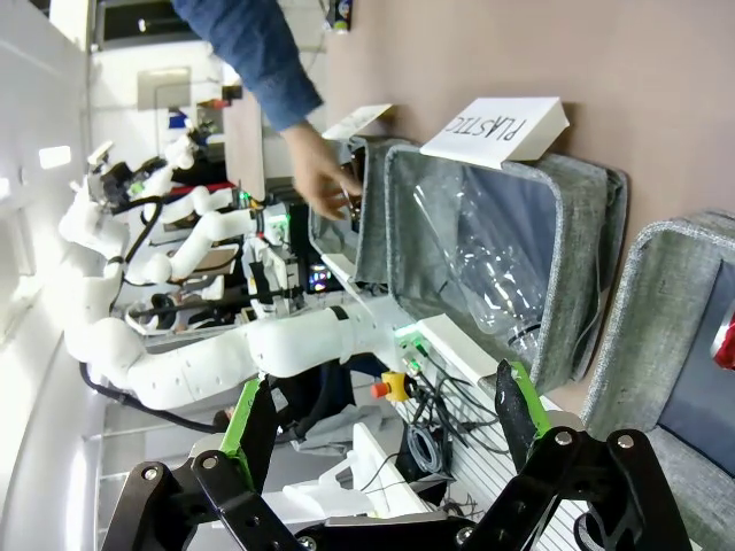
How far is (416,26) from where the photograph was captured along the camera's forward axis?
55.0 centimetres

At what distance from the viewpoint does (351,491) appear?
41.92 inches

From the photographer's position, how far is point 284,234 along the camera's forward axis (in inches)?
77.83

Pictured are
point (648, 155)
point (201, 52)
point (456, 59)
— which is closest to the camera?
point (648, 155)

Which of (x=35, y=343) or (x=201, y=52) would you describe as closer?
(x=35, y=343)

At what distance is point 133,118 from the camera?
4.503 m

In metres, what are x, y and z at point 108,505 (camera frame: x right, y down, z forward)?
(-2.142, 1.838, 2.641)

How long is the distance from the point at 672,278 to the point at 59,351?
3.880 m

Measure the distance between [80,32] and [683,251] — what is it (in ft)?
19.477

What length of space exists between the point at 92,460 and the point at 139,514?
387.4 cm

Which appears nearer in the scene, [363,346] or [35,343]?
[363,346]

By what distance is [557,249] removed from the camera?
292 mm

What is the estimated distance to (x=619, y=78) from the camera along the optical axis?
0.293 m

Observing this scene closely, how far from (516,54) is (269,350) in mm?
646

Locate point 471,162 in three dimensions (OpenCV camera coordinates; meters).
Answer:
(0.093, -0.109, 0.358)

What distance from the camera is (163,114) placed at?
4622mm

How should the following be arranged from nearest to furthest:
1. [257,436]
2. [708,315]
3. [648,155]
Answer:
[257,436] < [708,315] < [648,155]

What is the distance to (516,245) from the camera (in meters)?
0.450

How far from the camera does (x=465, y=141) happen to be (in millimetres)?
384

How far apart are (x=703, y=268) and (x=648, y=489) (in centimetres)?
25.9

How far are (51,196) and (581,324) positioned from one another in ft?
14.011

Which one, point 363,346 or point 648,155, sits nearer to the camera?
point 648,155

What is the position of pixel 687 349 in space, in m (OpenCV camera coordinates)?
(0.262, 0.054, 0.269)
